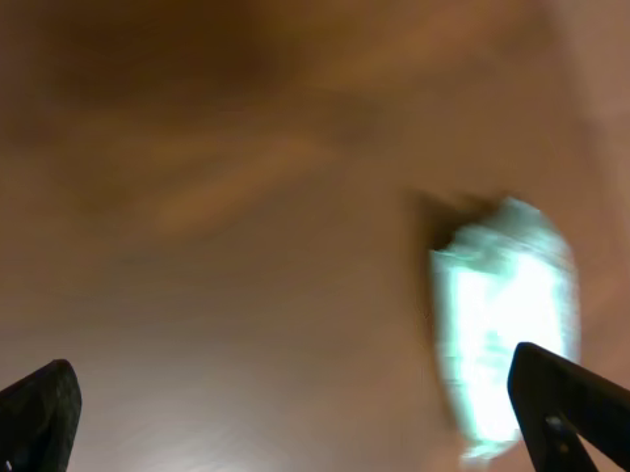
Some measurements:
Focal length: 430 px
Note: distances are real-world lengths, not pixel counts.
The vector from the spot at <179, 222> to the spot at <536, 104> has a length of 8.6 inches.
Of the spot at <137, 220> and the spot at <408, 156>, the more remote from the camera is the spot at <408, 156>.
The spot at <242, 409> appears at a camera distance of 7.4 inches.
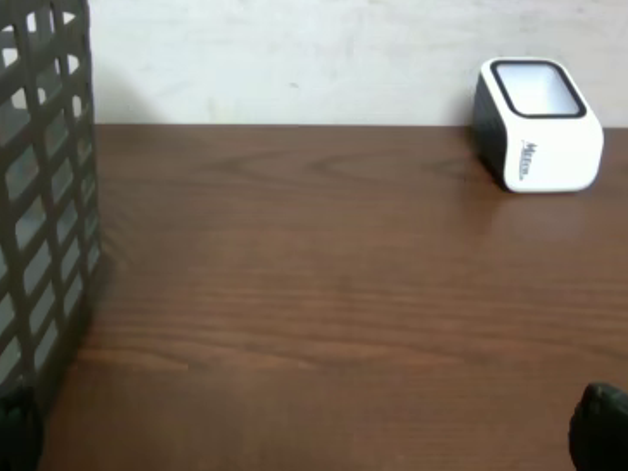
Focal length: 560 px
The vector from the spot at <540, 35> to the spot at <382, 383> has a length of 17.1 inches.
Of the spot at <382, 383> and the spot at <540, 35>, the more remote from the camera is the spot at <540, 35>.
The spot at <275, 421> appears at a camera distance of 11.5 inches.
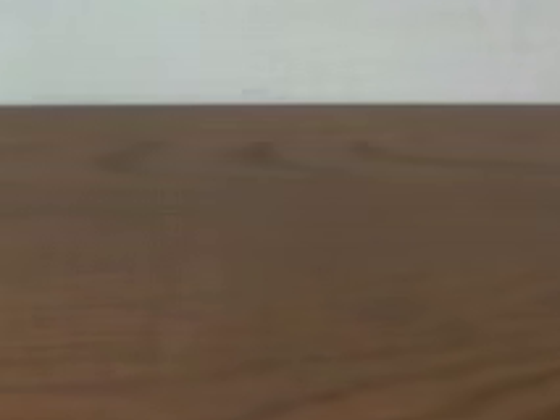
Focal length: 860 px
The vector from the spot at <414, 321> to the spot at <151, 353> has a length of 4.8 inches.
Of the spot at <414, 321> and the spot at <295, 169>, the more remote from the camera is the spot at <295, 169>.
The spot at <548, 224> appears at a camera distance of 19.3 inches.
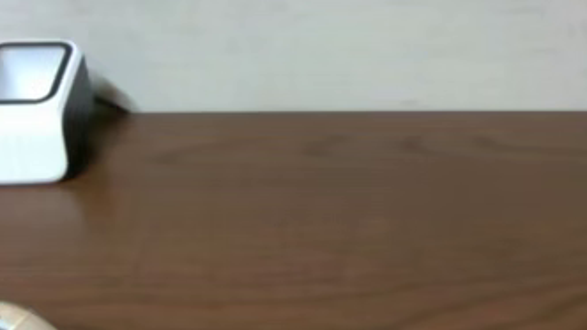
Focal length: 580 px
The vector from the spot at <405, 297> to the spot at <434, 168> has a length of 6.7 inches.
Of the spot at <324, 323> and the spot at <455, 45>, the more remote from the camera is the spot at <455, 45>.
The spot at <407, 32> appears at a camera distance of 22.0 inches.
